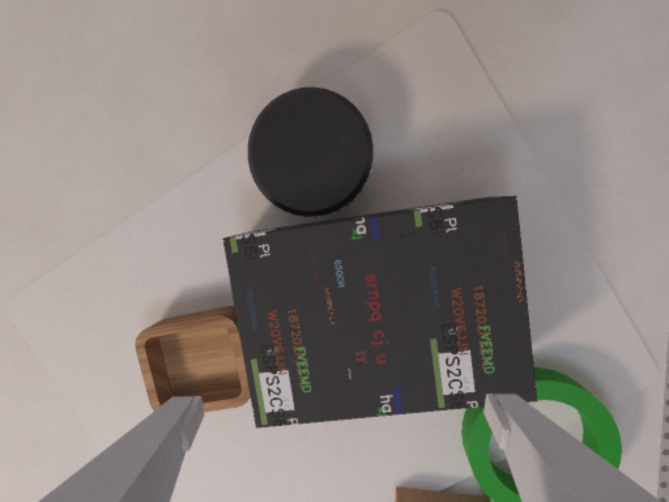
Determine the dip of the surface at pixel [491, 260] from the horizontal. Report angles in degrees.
0°.
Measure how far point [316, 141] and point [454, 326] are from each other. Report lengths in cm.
15 centimeters.
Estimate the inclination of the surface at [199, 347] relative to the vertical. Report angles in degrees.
90°.
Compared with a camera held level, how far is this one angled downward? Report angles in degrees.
82°.
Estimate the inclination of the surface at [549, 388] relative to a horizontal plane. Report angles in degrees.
1°.
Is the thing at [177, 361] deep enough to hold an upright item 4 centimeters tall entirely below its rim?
No.
